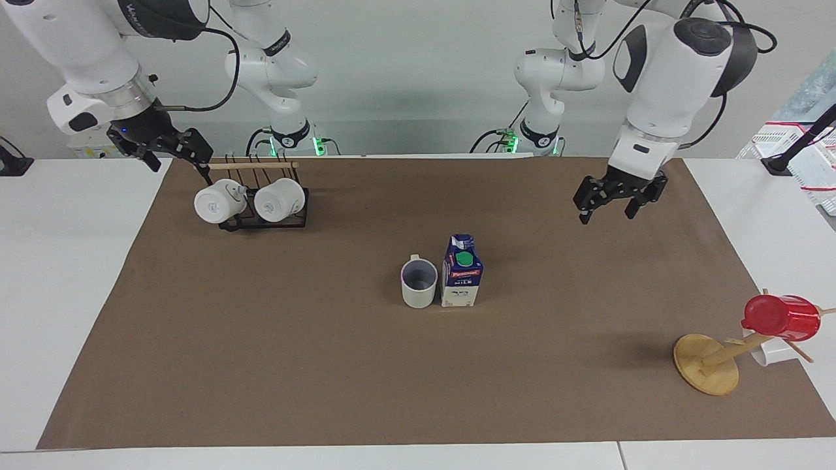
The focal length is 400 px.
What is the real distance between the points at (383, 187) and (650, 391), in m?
0.827
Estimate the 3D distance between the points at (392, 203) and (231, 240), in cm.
44.0
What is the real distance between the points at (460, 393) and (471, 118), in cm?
139.7
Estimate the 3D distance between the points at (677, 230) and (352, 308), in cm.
90.5
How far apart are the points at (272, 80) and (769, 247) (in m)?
1.424
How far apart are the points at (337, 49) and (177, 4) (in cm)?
118.0
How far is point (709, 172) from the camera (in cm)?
124.6
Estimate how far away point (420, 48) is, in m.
1.609
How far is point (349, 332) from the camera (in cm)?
91.6
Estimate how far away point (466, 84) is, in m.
1.752
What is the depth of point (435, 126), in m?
1.943
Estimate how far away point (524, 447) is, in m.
0.783
